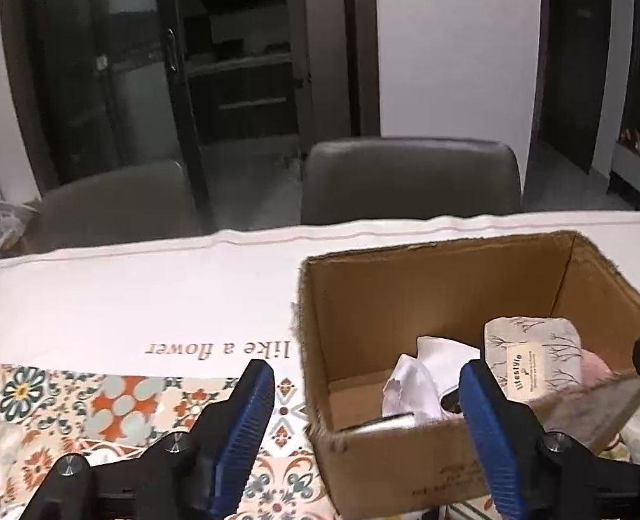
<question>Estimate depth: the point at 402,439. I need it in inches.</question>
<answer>6.6 in</answer>
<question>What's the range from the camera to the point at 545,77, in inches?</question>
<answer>111.3 in</answer>
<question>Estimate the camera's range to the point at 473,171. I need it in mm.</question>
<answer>604 mm</answer>
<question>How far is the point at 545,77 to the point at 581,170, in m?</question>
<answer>1.035 m</answer>
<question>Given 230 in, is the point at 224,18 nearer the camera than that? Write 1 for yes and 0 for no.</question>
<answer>1</answer>
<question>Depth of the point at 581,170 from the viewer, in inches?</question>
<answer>97.6 in</answer>
